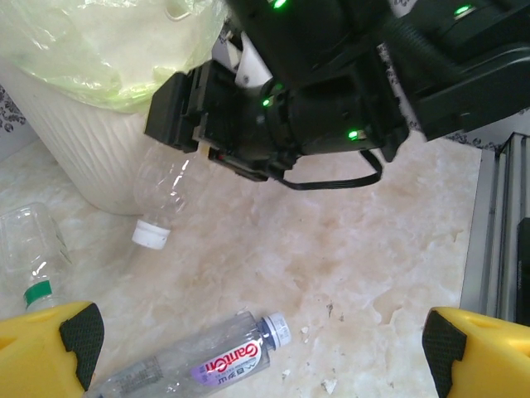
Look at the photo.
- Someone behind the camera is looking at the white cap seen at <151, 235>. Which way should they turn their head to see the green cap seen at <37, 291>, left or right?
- Left
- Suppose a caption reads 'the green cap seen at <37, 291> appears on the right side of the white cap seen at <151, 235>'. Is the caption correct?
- No
